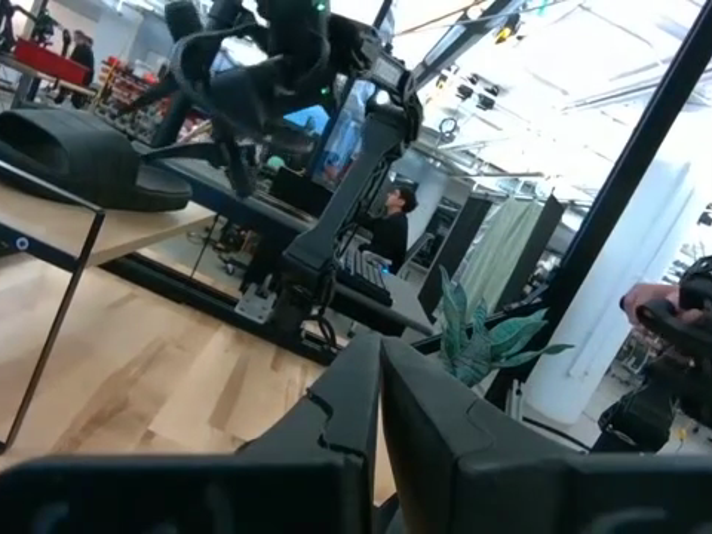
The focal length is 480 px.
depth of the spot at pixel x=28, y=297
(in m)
around 0.493 m
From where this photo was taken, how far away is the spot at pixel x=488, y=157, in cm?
around 447.4 cm
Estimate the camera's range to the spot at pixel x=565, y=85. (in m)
around 4.259 m
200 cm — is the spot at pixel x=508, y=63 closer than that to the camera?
no
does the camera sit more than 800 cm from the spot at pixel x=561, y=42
no
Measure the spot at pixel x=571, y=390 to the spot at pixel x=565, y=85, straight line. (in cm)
around 262.2 cm
